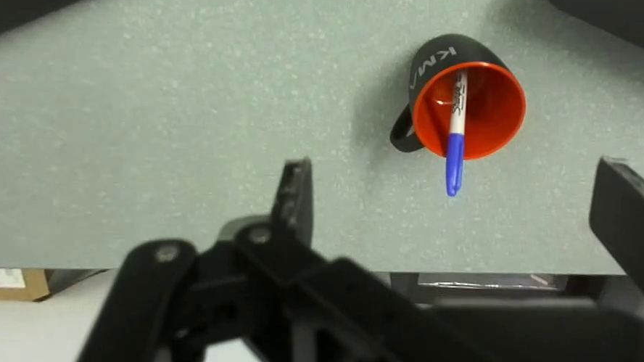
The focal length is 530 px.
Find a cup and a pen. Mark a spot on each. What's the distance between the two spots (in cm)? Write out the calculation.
Cup: pixel (450, 53), depth ≈ 42.1 cm
Pen: pixel (459, 102), depth ≈ 44.8 cm
Difference in the image plane ≈ 4.1 cm
Depth difference = 44.8 - 42.1 = 2.7 cm
Straight-line distance = sqrt(difference in the image plane^2 + depth difference^2) = sqrt(4.1^2 + 2.7^2) = 4.9 cm
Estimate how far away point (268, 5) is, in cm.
46.7
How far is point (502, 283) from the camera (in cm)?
71.9
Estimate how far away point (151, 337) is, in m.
0.09
